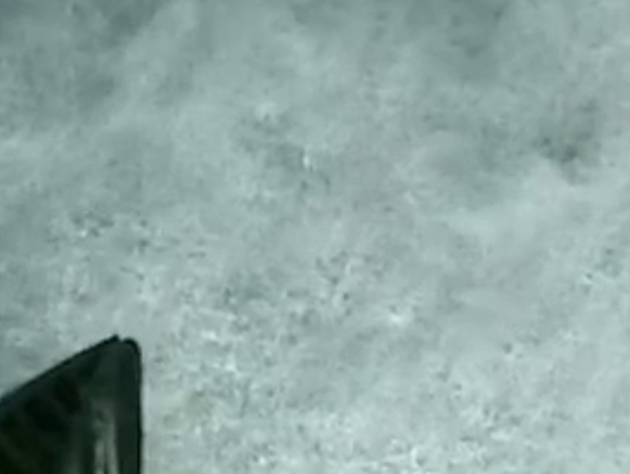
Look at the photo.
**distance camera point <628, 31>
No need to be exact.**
0.17 meters

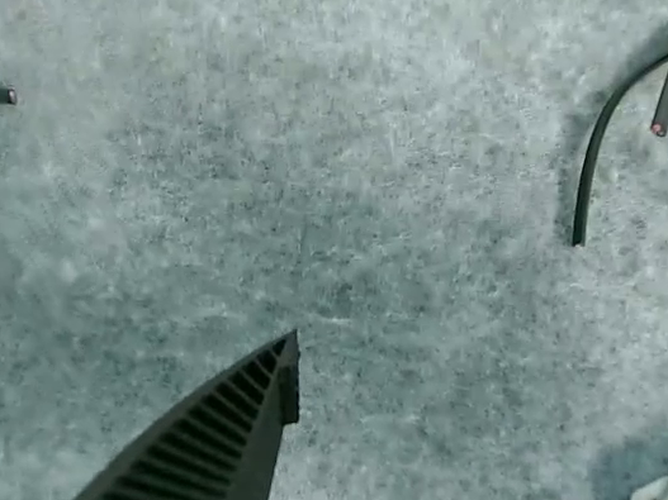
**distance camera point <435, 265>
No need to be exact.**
0.18 meters

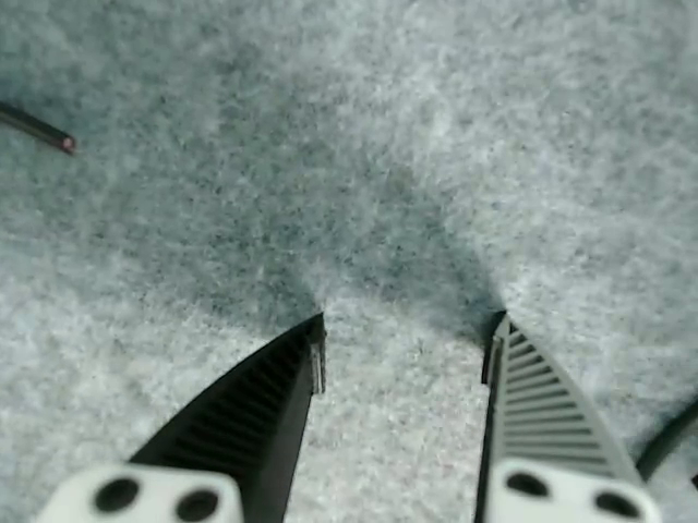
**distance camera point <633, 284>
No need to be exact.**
0.11 meters

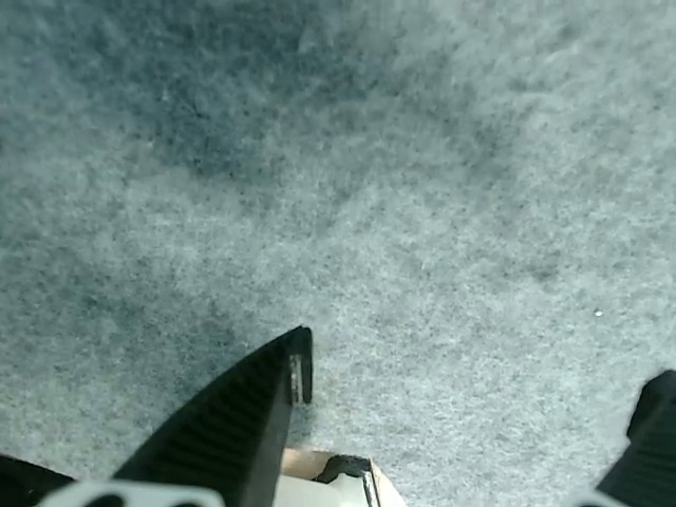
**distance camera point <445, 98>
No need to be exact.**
0.14 meters

